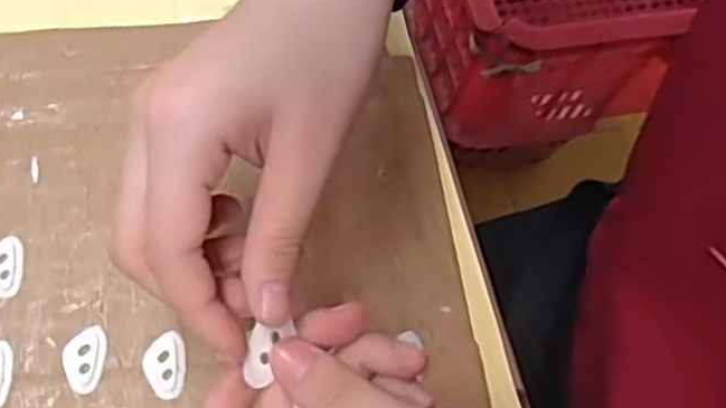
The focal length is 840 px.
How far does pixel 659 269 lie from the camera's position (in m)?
0.365

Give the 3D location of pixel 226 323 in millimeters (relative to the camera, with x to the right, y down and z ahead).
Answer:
(-43, 37, 257)

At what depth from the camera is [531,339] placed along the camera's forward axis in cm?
48.3

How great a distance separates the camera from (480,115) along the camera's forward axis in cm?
81.3

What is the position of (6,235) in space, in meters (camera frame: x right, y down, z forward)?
(-0.150, 0.013, 0.334)

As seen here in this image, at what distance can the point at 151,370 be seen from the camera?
32.6cm

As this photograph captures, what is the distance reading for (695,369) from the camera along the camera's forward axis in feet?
1.135

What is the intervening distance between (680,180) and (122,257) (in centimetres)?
22.6

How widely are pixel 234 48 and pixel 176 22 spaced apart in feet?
0.501

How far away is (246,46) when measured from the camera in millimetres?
251

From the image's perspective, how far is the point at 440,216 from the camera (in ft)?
1.252

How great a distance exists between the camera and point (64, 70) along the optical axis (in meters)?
0.369

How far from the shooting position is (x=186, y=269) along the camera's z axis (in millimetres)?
248

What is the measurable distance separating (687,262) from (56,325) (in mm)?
251

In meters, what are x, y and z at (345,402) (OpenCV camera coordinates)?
(-0.007, 0.060, 0.257)
